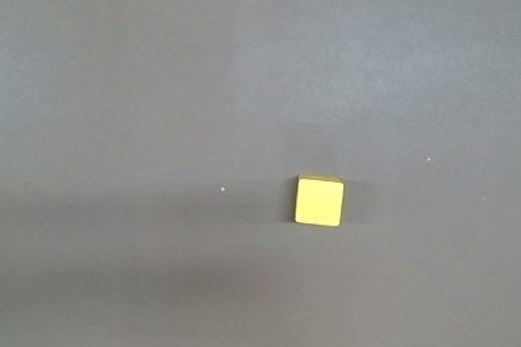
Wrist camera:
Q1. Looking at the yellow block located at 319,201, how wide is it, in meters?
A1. Measured across, the yellow block located at 319,201 comes to 0.051 m.

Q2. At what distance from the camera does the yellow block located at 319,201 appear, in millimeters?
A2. The yellow block located at 319,201 sits 563 mm from the camera.

